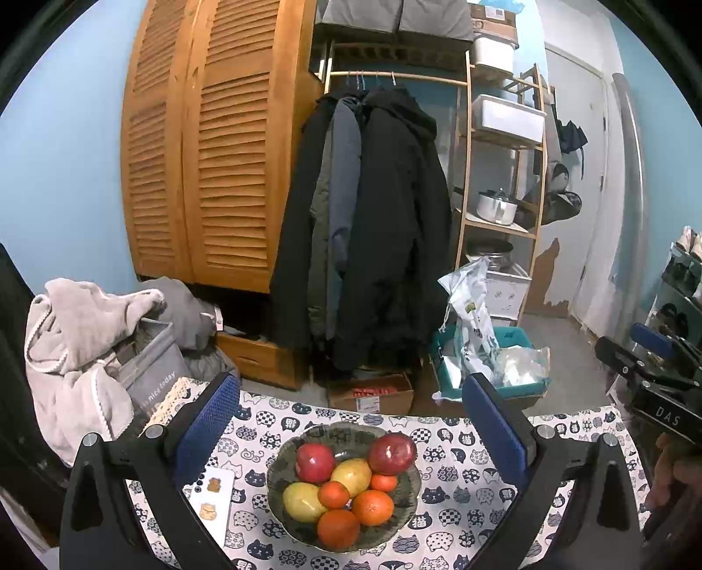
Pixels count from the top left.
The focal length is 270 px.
viewer distance to the dark green bowl at <406, 511>: 33 cm
camera-to-cat-print tablecloth at <465, 487> distance: 35 cm
dist the dark green bowl at <406, 511> to point <284, 281>: 60 cm
which farther point <256, 371> or point <278, 446>: point <256, 371>
distance from camera to point <226, 406>: 9 cm
point <362, 509> distance to camera: 30 cm
distance from camera to point <572, 266>: 146 cm
point <449, 131> camera depth: 91 cm
